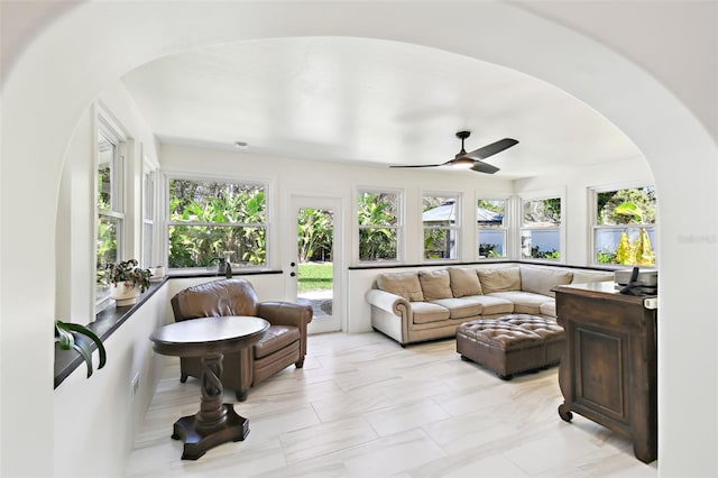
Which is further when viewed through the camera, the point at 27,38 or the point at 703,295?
the point at 703,295

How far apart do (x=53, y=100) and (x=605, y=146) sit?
15.9 feet

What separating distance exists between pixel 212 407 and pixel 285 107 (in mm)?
2348

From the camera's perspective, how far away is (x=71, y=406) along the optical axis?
3.89 ft

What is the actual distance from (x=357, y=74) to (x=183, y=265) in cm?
323

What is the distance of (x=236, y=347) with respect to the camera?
2.25 meters

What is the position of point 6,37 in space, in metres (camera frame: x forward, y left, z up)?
(0.60, 0.63, 0.36)

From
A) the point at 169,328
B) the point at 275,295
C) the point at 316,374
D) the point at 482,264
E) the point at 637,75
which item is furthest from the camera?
the point at 482,264

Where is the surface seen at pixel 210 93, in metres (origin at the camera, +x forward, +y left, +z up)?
(2.58, 1.13, 1.10)

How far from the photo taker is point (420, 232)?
551 centimetres

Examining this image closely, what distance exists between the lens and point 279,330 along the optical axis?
3352mm

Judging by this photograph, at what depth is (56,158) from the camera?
82cm

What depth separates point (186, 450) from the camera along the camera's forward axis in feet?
6.95

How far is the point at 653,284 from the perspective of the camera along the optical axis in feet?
6.86

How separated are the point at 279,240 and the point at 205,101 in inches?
85.6

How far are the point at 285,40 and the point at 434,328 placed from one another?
12.1ft

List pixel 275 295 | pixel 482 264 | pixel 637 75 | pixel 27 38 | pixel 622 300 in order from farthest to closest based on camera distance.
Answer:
1. pixel 482 264
2. pixel 275 295
3. pixel 622 300
4. pixel 637 75
5. pixel 27 38

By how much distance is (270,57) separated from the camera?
6.71ft

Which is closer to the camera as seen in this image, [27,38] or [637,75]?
[27,38]

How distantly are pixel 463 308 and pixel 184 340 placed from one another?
11.6 feet

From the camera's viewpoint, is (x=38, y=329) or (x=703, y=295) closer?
(x=38, y=329)

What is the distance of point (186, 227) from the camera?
4.19 meters

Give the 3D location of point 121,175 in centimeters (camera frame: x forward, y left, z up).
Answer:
(255, 178, 48)
